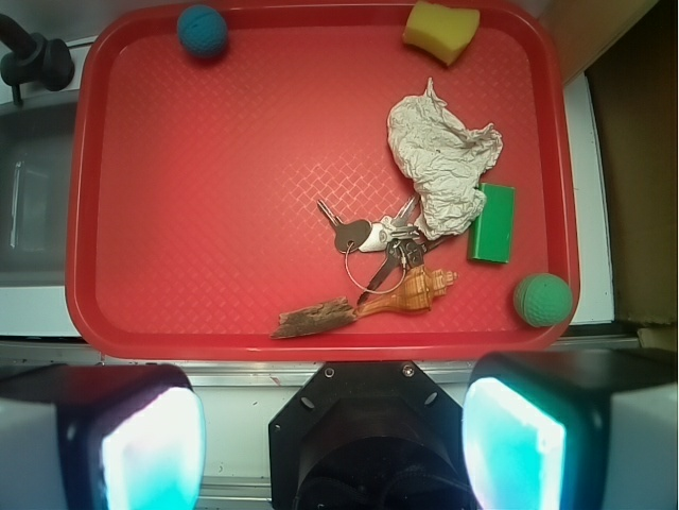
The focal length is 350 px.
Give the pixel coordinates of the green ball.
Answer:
(542,299)

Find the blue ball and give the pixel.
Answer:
(202, 30)

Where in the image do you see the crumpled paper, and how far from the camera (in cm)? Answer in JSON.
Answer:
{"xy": [444, 170], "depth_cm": 28.6}

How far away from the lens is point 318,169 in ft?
1.02

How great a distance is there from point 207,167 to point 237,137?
0.124 ft

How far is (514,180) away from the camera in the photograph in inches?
11.96

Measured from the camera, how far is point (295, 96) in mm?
315

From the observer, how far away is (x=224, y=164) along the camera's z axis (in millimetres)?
311

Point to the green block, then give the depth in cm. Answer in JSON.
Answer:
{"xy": [492, 222], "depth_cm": 29.0}

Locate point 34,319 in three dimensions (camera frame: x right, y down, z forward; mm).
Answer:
(-280, 57, 319)

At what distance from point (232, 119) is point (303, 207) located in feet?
0.34

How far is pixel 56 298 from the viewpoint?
1.050 feet

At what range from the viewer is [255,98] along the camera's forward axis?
316mm

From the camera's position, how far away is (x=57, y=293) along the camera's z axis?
320 millimetres

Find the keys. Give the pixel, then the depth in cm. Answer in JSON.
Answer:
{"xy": [363, 236], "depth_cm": 30.1}

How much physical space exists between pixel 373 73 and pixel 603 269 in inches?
10.92

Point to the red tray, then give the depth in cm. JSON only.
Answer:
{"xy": [212, 329], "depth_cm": 30.1}

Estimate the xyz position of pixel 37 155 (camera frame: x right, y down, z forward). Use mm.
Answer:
(-287, -105, 329)

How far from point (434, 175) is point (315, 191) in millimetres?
101

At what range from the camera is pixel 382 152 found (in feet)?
1.02
